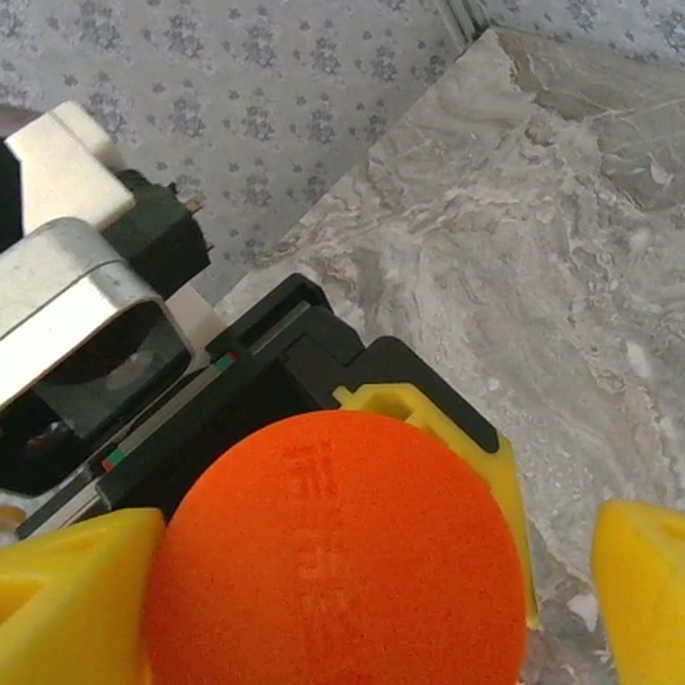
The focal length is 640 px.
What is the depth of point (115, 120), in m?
0.681
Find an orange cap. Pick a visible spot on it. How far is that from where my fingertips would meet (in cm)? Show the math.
Where the fingertips would meet: at (382, 535), depth: about 9.3 cm
Orange cap: at (337, 553), depth: about 8.1 cm
Ahead = object depth - fingertip depth = 8.1 - 9.3 = -1.2 cm
Right of the fingertips: about -0.6 cm
Down from the fingertips: about -0.2 cm
Total distance = sqrt(ahead^2 + right^2 + down^2) = sqrt((-1.2)^2 + (-0.6)^2 + (-0.2)^2) = 1.4 cm
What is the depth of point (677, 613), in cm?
7.0
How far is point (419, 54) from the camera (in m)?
0.845
